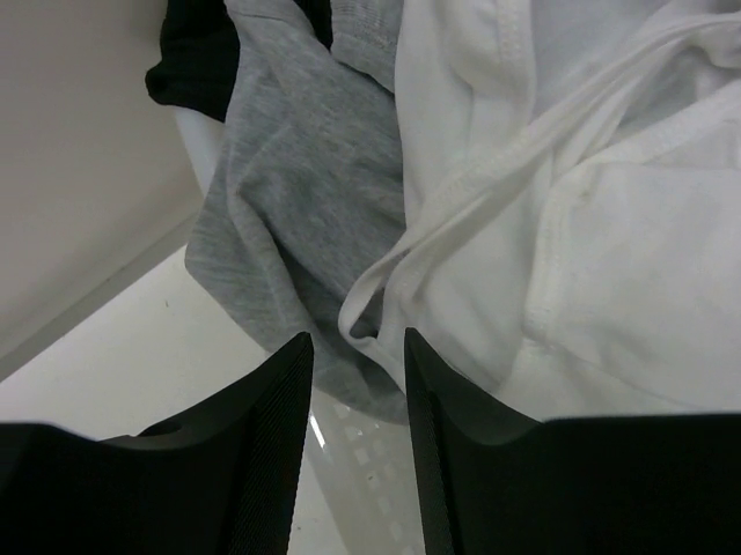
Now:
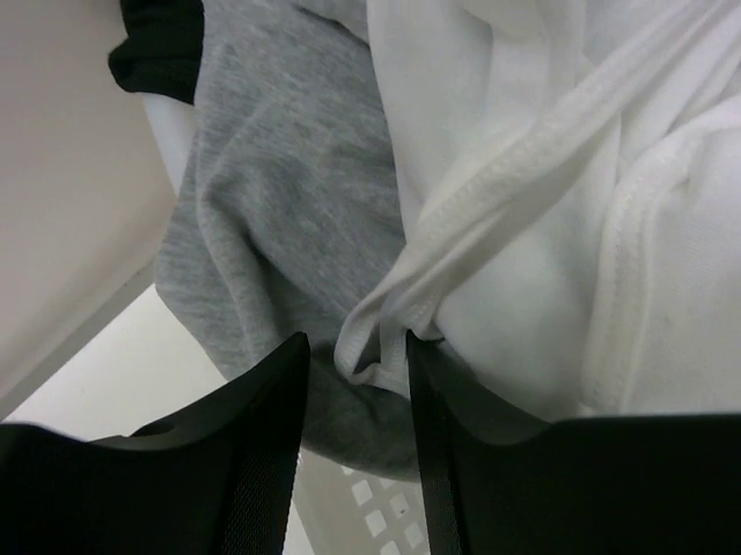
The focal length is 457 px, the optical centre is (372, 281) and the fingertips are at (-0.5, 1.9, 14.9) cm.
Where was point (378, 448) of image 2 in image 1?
[368, 397]
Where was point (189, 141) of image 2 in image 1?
[218, 149]
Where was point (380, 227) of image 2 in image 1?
[382, 220]
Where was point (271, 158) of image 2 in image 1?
[289, 168]
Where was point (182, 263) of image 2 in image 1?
[213, 241]
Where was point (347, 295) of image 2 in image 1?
[345, 276]
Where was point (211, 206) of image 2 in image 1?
[242, 199]
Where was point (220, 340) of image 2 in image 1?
[248, 301]
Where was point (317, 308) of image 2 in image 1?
[319, 287]
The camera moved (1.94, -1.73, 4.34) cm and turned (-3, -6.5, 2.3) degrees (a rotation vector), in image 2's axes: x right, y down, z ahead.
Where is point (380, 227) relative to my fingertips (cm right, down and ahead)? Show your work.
Match in image 1: (382, 220)
Lens distortion: small
Without the rotation = (382, 220) rotated by (3, 6.5, -2.3) degrees = (432, 193)
Parallax in x = 432 - 380 = 52 px
Pixels from centre = 432 - 372 = 60 px
Depth = (focal length × move right - pixels from centre × move ahead) / parallax = (457 × 1.94 - 60 × 4.34) / 52 = (886.58 - 260.4) / 52 = 626.18 / 52 = 12.0 cm
Right of the camera = (x - centre x) × depth / focal length = (380 - 372) × 12.0 / 457 = 0.2 cm
Down from the camera = (y - centre y) × depth / focal length = (227 - 281) × 12.0 / 457 = -1.4 cm
Offset = (right, down, depth) - fingertips = (0.2, -1.4, 12.0) - (-0.5, 1.9, 14.9) = (0.7, -3.3, -2.9) cm
Would the fingertips close on that exact spot? no
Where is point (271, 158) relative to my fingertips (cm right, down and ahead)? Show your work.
Match in image 1: (289, 168)
Lens distortion: small
Without the rotation = (289, 168) rotated by (3, 6.5, -2.3) degrees = (336, 147)
Parallax in x = 336 - 271 = 65 px
Pixels from centre = 336 - 372 = -36 px
Depth = (focal length × move right - pixels from centre × move ahead) / parallax = (457 × 1.94 - (-36) × 4.34) / 65 = (886.58 - (-156.24)) / 65 = 1042.82 / 65 = 16.0 cm
Right of the camera = (x - centre x) × depth / focal length = (271 - 372) × 16.0 / 457 = -3.5 cm
Down from the camera = (y - centre y) × depth / focal length = (158 - 281) × 16.0 / 457 = -4.3 cm
Offset = (right, down, depth) - fingertips = (-3.5, -4.3, 16.0) - (-0.5, 1.9, 14.9) = (-3.0, -6.2, 1.1) cm
Would the fingertips close on that exact spot? no
